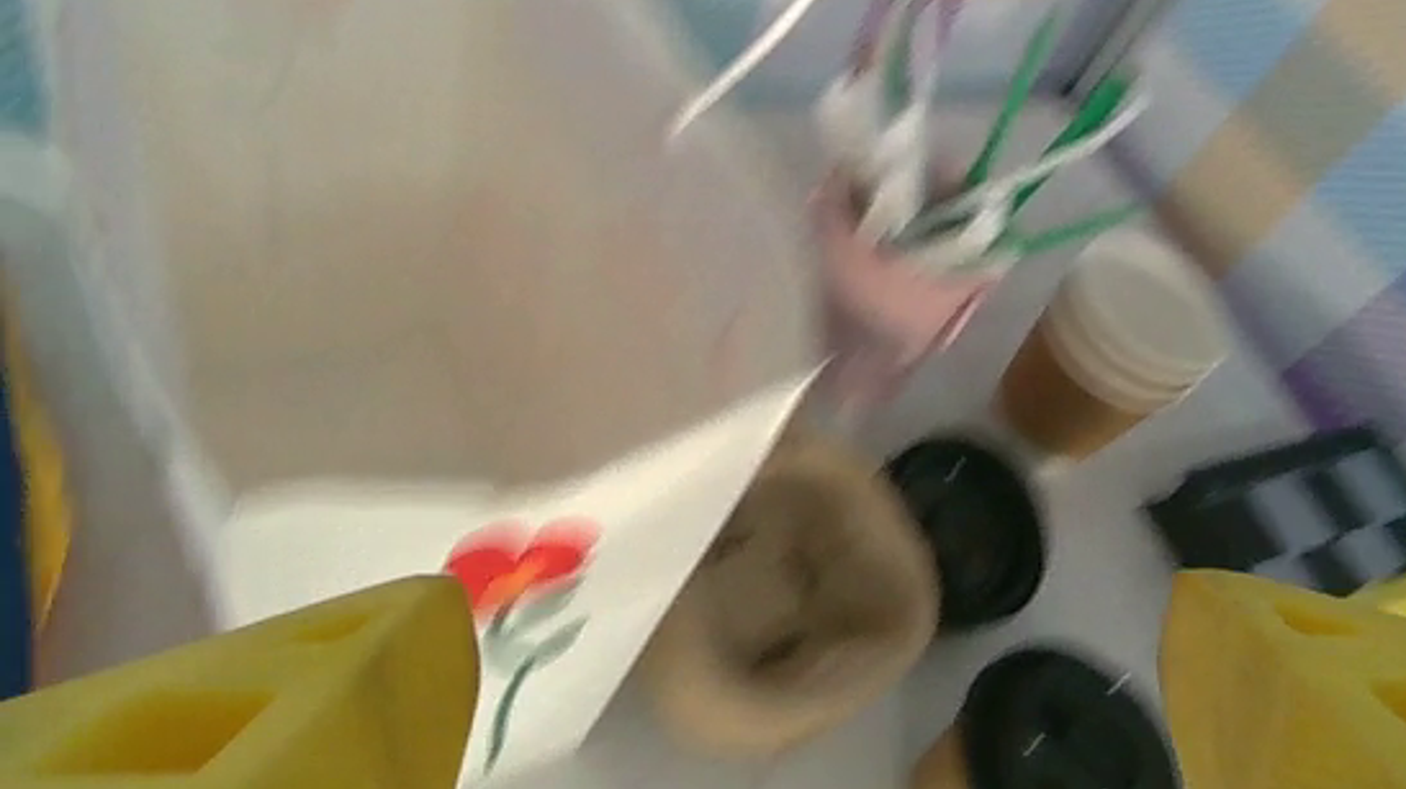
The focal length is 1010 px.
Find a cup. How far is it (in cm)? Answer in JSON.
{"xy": [1127, 335], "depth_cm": 49.3}
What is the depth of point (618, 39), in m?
0.267
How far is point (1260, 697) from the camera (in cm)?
7.5
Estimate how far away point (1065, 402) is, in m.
0.522
